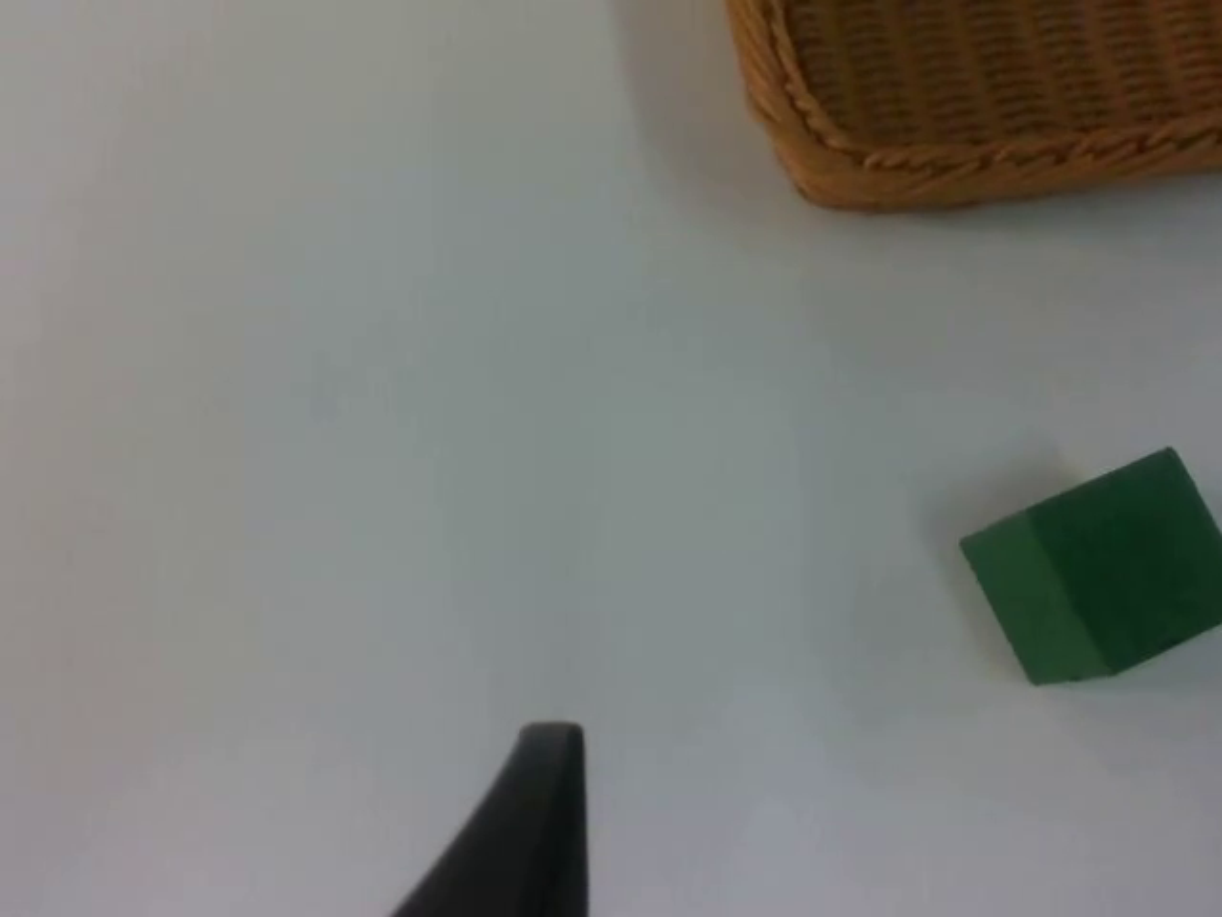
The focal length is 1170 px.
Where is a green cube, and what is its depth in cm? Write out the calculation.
Location: (1098, 570)
Edges: (1067, 492), (1147, 659)
Span in the image = √((1147 − 1067)² + (659 − 492)²) = 185 px
Physical span ≈ 4.8 cm
Distance = focal length × physical span ÷ span in the image = 1170 × 4.8 ÷ 185 = 30.4 cm
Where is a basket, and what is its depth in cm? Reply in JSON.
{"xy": [972, 98], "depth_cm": 39.2}
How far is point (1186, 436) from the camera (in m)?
0.381
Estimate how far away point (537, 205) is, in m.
0.378
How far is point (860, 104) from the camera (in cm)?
38.7
